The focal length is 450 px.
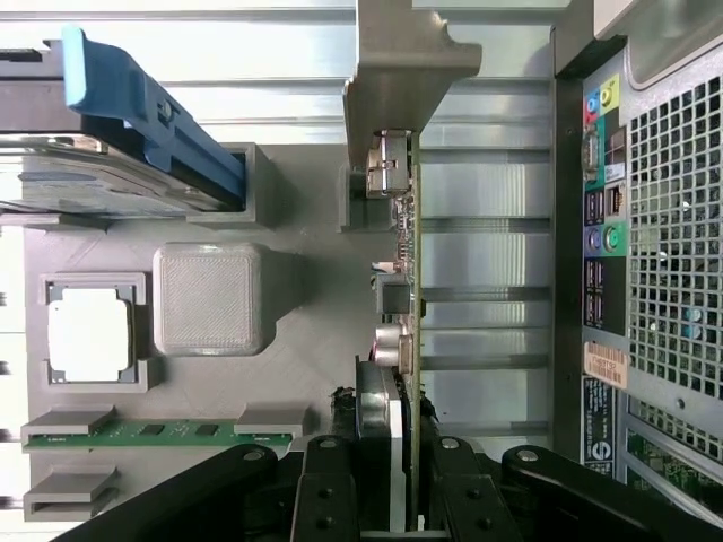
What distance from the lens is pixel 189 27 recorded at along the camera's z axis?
0.251 m

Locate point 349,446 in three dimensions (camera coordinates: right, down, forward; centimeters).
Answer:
(-0.3, 4.2, 10.9)

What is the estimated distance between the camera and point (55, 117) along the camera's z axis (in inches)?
3.86

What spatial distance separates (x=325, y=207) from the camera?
0.248 m

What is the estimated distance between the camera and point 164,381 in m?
0.249

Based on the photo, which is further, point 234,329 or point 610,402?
point 610,402

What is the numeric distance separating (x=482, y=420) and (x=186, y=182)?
204 mm

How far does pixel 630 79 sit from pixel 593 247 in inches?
3.15

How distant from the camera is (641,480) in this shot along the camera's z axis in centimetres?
22.3

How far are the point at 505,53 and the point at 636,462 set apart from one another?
232 millimetres

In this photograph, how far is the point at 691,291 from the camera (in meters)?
0.162

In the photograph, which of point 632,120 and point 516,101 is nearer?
point 632,120

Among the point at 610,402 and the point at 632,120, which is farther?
the point at 610,402

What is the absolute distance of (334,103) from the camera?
0.252 meters

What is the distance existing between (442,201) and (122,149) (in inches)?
7.04

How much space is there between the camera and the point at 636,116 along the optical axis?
19.2 cm

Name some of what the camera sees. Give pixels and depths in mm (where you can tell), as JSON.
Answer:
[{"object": "holder", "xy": [305, 339], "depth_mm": 250}, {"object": "gpu", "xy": [406, 282]}, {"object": "blue caddy", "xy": [147, 113], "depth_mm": 109}]

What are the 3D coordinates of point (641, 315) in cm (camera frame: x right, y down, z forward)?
(12.1, 1.7, 19.0)
